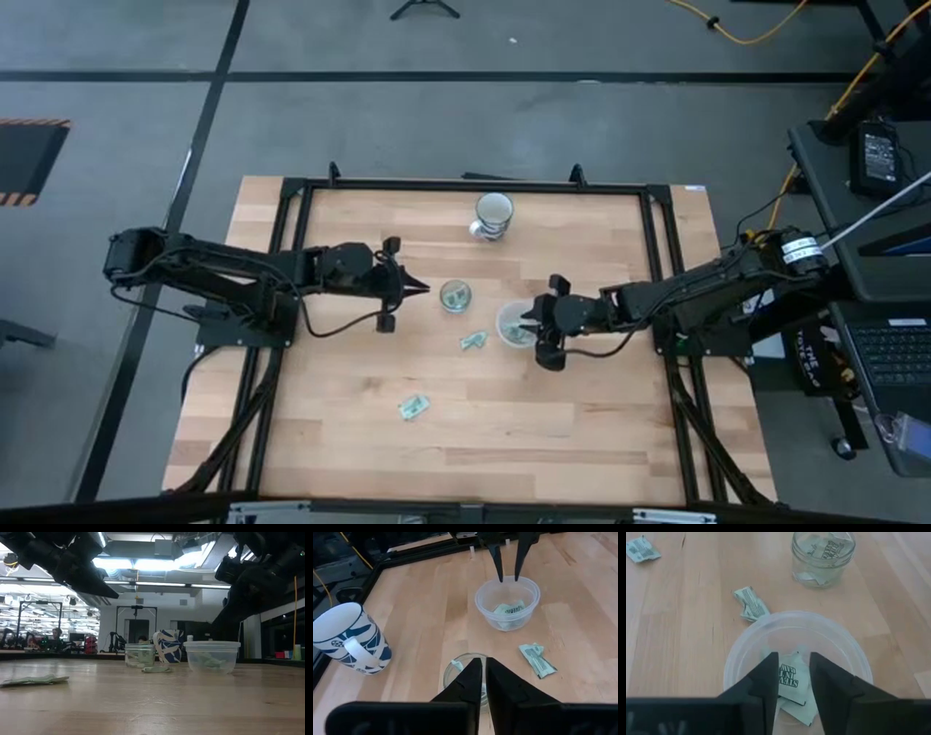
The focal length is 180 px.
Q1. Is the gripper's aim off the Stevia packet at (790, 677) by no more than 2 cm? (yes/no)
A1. no

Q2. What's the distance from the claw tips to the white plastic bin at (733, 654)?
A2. about 6.0 cm

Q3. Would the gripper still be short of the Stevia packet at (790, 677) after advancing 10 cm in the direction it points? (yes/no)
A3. no

